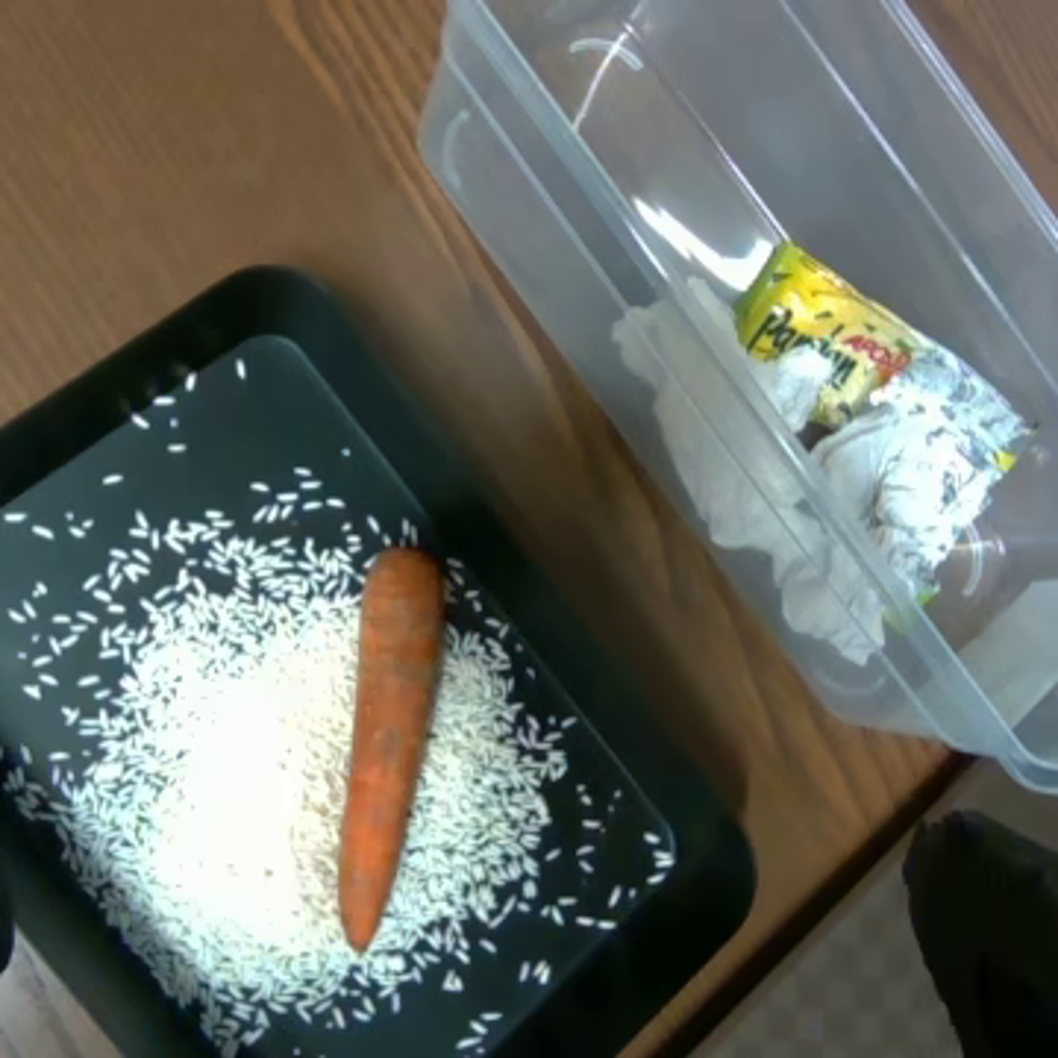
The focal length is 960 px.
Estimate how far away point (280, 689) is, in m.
0.33
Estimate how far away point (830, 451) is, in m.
0.35
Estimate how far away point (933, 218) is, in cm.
33.6
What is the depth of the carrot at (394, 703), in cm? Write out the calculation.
Actual size: about 12.9 cm
Endpoints: (373, 940), (408, 550)
Apparent size = sqrt((408 - 373)^2 + (940 - 550)^2) = 392 px
Distance from the camera = focal length * actual size / apparent size = 960 * 12.9 / 392 = 31.6 cm
